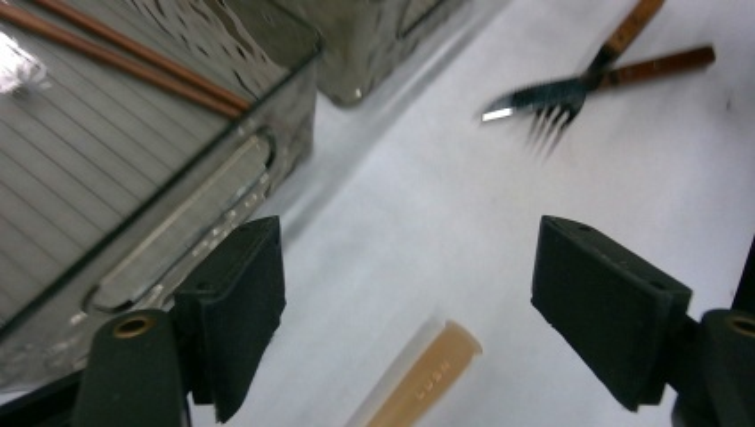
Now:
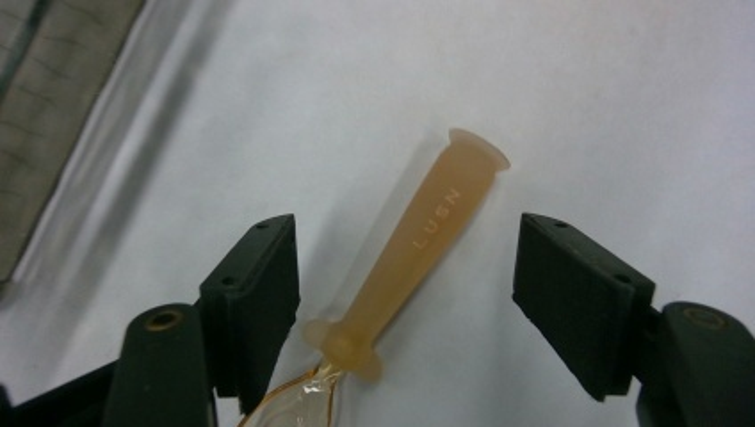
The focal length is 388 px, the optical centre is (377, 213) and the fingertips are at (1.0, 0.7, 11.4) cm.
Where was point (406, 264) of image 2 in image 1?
[406, 409]
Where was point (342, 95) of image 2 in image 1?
[380, 279]
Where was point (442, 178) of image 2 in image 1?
[438, 352]
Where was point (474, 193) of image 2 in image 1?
[458, 367]
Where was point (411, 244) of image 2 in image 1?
[413, 393]
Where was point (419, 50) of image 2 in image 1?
[434, 262]
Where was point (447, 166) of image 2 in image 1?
[442, 344]
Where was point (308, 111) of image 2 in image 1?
[356, 284]
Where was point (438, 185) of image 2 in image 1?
[436, 356]
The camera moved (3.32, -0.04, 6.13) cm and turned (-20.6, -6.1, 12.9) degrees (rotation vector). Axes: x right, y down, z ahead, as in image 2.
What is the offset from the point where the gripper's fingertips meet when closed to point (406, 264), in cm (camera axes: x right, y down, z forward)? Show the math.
In image 1: (406, 409)
Lens distortion: small
Without the rotation = (406, 409) rotated by (20.6, 6.1, -12.9) degrees = (468, 243)
Parallax in x = 468 − 406 = 62 px
Pixels from centre = 468 − 377 = 91 px
Depth = (focal length × move right − pixels from centre × move ahead) / parallax = (388 × 3.32 − 91 × 6.13) / 62 = (1288.16 − 557.83) / 62 = 730.33 / 62 = 11.8 cm
Right of the camera = (x − centre x) × depth / focal length = (406 − 377) × 11.8 / 388 = 0.9 cm
Down from the camera = (y − centre y) × depth / focal length = (264 − 213) × 11.8 / 388 = 1.6 cm
Offset = (right, down, depth) − fingertips = (0.9, 1.6, 11.8) − (1.0, 0.7, 11.4) = (-0.1, 0.9, 0.4) cm
Between the fingers? yes
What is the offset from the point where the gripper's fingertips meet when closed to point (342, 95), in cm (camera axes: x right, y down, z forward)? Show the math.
In image 1: (380, 279)
Lens distortion: small
Without the rotation = (380, 279) rotated by (20.6, 6.1, -12.9) degrees = (421, 132)
Parallax in x = 421 − 342 = 79 px
Pixels from centre = 421 − 377 = 44 px
Depth = (focal length × move right − pixels from centre × move ahead) / parallax = (388 × 3.32 − 44 × 6.13) / 79 = (1288.16 − 269.72) / 79 = 1018.44 / 79 = 12.9 cm
Right of the camera = (x − centre x) × depth / focal length = (342 − 377) × 12.9 / 388 = -1.2 cm
Down from the camera = (y − centre y) × depth / focal length = (95 − 213) × 12.9 / 388 = -3.9 cm
Offset = (right, down, depth) − fingertips = (-1.2, -3.9, 12.9) − (1.0, 0.7, 11.4) = (-2.2, -4.6, 1.5) cm
Between the fingers? no
